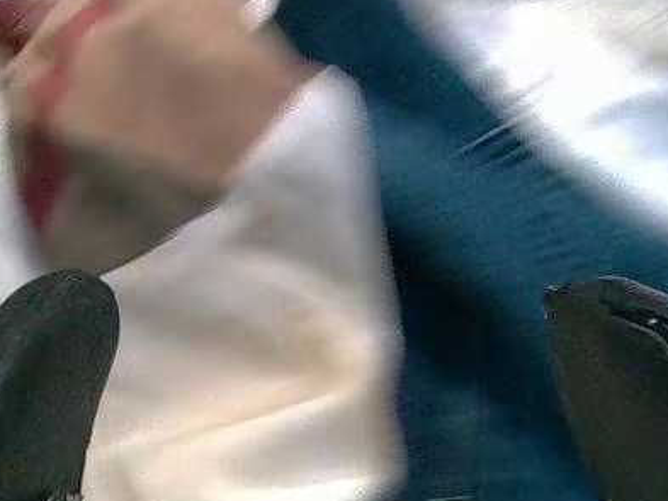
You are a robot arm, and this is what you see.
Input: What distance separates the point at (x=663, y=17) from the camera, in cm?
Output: 38.5 centimetres
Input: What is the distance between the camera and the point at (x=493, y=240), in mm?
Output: 183 millimetres
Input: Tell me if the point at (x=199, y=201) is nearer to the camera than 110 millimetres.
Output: no
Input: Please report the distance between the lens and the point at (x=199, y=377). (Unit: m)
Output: 0.159 metres
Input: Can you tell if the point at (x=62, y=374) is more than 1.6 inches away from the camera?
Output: yes
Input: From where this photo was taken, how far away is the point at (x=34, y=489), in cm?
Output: 6.9 centimetres
